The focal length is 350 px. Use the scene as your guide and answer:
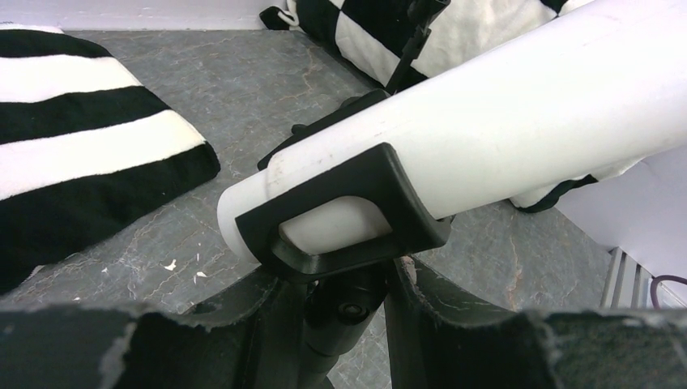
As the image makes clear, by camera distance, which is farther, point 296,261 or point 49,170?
point 49,170

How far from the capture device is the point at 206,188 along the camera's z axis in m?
0.356

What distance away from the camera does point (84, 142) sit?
0.293 meters

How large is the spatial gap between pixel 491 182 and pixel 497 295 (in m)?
0.410

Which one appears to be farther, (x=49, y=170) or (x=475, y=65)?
(x=49, y=170)

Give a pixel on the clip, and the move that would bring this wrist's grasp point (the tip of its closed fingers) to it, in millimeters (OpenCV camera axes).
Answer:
(340, 219), offset (0, -13, -67)

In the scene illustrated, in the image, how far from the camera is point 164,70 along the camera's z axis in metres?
0.448

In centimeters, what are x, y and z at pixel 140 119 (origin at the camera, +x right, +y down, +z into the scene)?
(-20.5, -7.4, 34.1)

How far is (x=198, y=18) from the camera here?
0.558m

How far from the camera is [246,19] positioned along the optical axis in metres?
0.625

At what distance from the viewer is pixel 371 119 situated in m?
0.077

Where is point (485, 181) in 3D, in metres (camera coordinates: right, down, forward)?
(0.027, -0.003, 0.070)

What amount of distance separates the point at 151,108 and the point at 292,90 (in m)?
0.229

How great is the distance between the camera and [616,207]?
24.34 inches

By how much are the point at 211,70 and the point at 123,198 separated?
10.71 inches

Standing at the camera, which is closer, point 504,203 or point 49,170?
point 49,170

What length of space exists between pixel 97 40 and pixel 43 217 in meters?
0.302

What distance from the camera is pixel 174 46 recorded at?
1.607 ft
